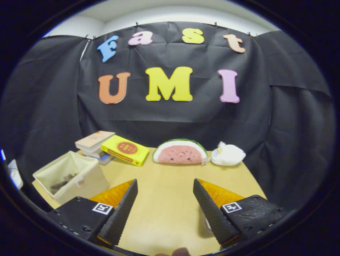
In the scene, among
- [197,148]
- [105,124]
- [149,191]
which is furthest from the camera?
[105,124]

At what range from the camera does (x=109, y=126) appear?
0.945m

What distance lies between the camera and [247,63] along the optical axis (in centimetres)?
65.2

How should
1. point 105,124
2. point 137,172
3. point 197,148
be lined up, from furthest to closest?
1. point 105,124
2. point 197,148
3. point 137,172

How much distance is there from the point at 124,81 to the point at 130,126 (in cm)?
45.0

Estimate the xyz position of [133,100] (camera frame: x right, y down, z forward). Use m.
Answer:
(-0.302, -0.255, 0.877)

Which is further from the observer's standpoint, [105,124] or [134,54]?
[105,124]

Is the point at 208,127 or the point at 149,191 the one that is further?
the point at 208,127

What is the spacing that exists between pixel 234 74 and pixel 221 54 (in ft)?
0.747

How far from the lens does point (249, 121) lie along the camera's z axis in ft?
2.608

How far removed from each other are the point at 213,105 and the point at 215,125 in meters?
0.187

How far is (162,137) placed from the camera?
92.3cm

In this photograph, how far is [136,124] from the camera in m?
0.919

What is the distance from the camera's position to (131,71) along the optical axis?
32.12 inches

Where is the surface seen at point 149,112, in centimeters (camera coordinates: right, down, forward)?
(-16.0, -14.3, 88.6)

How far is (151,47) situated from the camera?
28.72 inches

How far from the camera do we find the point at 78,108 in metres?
0.898

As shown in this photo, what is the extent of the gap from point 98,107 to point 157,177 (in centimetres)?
89.0

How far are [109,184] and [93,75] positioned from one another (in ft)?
3.645

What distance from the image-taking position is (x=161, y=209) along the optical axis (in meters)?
0.296

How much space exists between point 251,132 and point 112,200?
1052mm

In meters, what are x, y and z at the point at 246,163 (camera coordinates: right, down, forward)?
(0.732, 0.389, 0.857)
